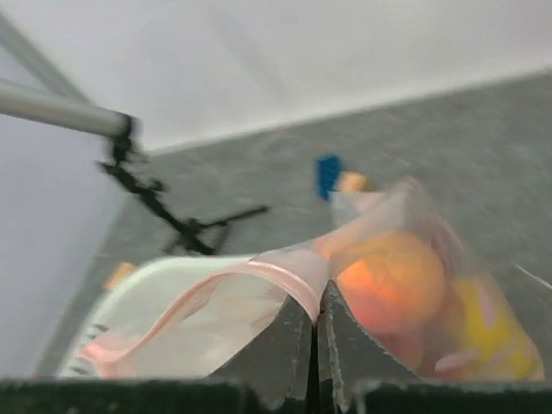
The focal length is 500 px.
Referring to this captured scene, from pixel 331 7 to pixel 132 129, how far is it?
0.310 meters

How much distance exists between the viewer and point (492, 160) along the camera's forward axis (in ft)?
1.903

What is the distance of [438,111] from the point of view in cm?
67.8

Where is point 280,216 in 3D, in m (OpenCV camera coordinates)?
(0.008, 0.014, 0.715)

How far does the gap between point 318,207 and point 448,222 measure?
189 millimetres

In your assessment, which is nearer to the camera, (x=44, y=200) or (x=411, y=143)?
(x=411, y=143)

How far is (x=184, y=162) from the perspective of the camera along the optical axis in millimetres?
939

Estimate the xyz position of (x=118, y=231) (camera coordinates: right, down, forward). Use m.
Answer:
(-0.275, 0.045, 0.914)

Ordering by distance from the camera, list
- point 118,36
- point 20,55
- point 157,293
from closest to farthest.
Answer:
point 157,293 < point 118,36 < point 20,55

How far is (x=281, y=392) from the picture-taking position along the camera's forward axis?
0.232 ft

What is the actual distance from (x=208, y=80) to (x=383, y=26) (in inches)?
12.49

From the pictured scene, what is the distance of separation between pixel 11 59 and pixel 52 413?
3.299 feet

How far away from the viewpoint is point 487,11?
0.615 meters

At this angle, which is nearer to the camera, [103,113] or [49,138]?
[103,113]

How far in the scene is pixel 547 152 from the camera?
54.5cm

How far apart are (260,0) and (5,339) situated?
2.192ft

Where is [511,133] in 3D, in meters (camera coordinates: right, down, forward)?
(0.287, -0.089, 0.589)

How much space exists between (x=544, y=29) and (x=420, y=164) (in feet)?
0.743

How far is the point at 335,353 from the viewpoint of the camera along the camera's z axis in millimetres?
89

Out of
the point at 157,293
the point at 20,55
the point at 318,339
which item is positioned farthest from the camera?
the point at 20,55

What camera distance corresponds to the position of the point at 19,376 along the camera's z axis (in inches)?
33.65

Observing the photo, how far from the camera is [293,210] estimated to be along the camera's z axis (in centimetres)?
70.8

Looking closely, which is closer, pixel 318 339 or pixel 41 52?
pixel 318 339
